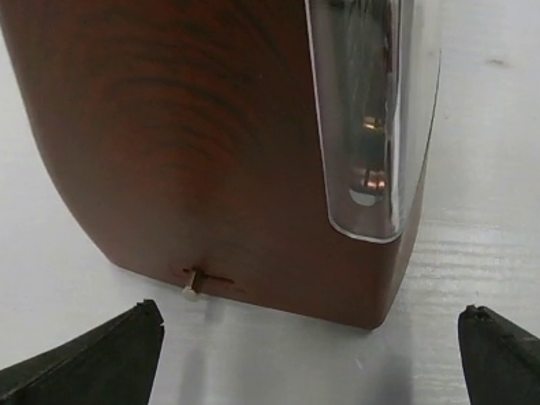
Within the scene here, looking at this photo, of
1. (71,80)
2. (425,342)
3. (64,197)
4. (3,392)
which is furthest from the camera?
(425,342)

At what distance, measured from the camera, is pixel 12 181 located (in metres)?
0.213

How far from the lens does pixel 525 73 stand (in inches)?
8.57

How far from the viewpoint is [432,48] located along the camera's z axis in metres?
0.222

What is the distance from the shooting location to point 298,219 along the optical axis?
134 millimetres

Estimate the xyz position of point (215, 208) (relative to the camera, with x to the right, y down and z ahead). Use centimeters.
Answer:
(-1.4, 0.2, 14.0)

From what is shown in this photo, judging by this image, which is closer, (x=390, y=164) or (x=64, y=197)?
(x=390, y=164)

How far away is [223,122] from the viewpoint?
0.370ft

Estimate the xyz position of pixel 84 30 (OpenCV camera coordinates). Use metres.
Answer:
(-0.033, -0.031, 0.104)

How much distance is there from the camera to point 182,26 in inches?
3.82

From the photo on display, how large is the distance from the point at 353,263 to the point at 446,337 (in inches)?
2.51

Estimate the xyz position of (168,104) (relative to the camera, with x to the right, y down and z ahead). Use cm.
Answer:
(-2.0, -1.9, 11.3)

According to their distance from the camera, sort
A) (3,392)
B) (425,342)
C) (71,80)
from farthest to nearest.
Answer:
(425,342), (71,80), (3,392)

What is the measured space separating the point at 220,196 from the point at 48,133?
42mm

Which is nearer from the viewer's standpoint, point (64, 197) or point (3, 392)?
point (3, 392)

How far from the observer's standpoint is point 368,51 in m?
0.088

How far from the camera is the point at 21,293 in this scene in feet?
0.650

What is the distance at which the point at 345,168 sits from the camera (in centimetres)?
10.9

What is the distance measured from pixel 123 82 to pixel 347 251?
0.067 metres

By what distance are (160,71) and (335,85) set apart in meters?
0.034

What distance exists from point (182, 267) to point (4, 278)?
7.1 cm

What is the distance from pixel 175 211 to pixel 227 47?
0.196ft

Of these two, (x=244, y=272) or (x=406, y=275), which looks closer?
(x=244, y=272)
